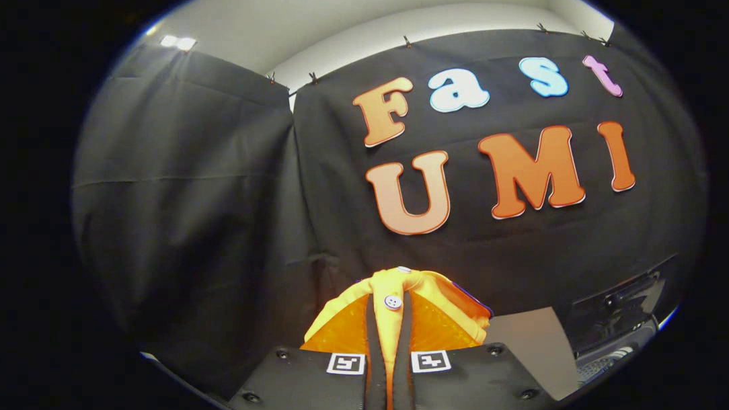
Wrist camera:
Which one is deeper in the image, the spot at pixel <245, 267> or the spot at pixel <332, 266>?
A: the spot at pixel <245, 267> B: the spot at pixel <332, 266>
B
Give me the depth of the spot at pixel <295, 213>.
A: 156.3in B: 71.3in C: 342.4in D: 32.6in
D
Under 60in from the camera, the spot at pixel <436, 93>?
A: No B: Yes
B
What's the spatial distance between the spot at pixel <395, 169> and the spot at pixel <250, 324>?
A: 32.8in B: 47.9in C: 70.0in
A
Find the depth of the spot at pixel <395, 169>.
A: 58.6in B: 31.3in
B
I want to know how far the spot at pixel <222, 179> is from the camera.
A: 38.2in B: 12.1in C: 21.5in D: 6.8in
C
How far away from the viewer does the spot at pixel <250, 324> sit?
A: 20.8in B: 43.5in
A
